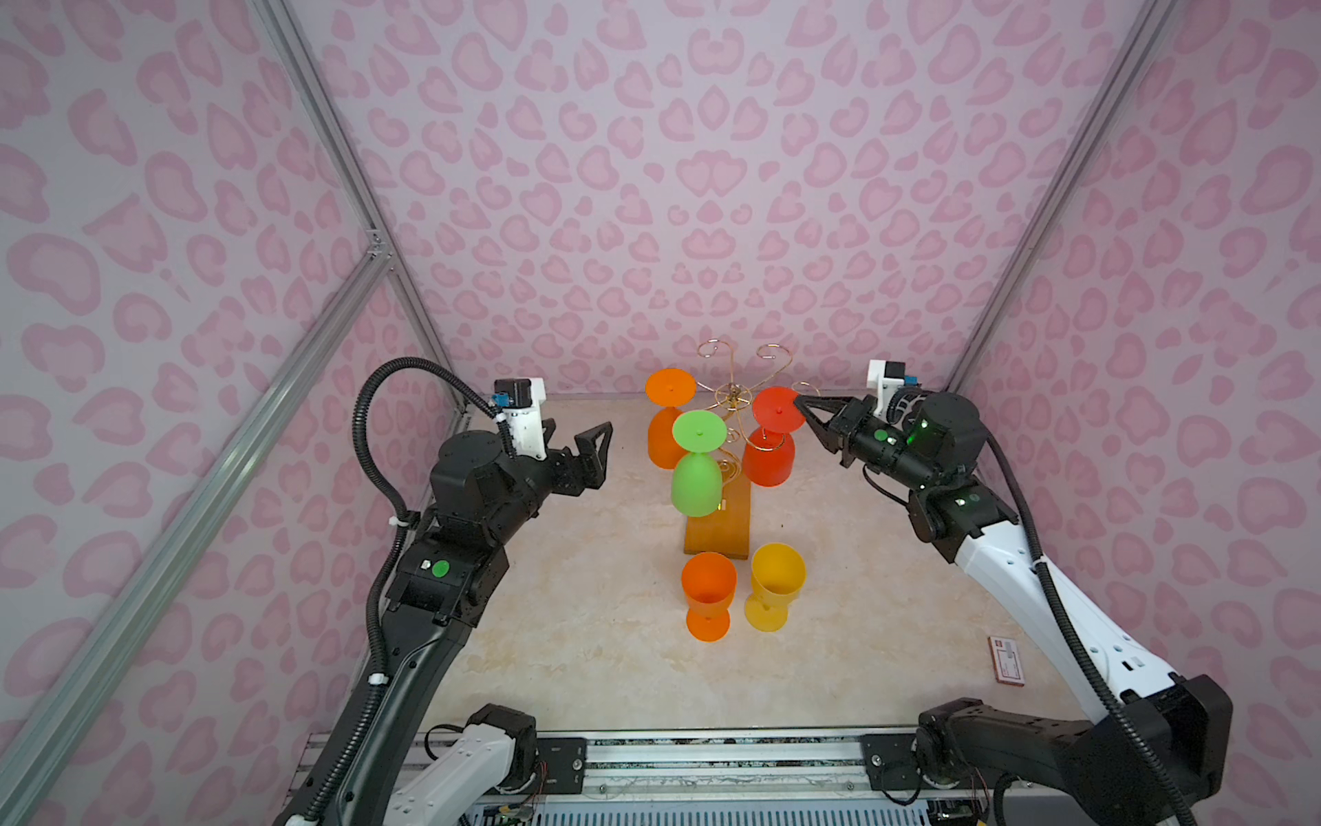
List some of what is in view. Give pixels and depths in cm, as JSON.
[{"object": "yellow wine glass", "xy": [777, 575], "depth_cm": 83.5}]
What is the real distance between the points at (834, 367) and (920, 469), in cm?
64.5
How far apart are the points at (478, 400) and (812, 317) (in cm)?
80.4
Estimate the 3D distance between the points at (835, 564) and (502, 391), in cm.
69.0
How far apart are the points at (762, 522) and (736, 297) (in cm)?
46.4
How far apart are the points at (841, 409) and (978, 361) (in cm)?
67.8
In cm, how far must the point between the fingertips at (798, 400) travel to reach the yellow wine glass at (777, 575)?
30.1
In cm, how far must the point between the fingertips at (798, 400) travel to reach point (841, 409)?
6.2
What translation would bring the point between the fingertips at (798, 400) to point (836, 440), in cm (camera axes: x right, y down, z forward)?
3.3, 5.6, -6.7
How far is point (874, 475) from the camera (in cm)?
63.8
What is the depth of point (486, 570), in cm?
47.1
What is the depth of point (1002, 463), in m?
0.623
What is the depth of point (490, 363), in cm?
118.7
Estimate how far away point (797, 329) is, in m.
1.131
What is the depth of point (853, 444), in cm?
64.5
